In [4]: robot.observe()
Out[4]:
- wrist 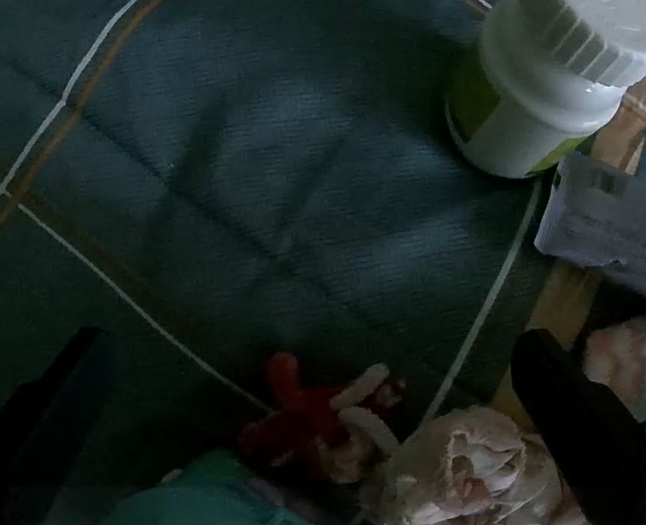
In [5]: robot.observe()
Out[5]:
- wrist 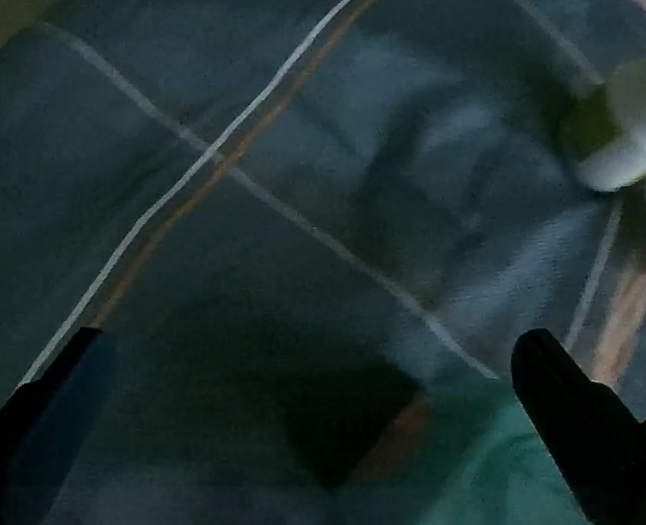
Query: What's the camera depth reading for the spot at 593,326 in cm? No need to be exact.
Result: 21
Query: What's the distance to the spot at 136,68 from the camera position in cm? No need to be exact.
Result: 19
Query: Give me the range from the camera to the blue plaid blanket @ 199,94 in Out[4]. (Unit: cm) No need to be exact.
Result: 18
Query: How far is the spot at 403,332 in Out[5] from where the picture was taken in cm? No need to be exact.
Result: 19
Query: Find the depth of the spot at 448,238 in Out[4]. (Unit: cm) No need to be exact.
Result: 18
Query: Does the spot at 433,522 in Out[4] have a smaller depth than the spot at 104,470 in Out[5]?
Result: yes
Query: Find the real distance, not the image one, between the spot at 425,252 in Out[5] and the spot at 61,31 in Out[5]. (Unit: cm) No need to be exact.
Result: 21
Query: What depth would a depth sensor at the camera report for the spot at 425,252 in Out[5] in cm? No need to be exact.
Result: 20
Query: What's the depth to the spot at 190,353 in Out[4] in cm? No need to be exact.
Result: 16
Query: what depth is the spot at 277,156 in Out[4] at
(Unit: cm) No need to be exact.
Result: 18
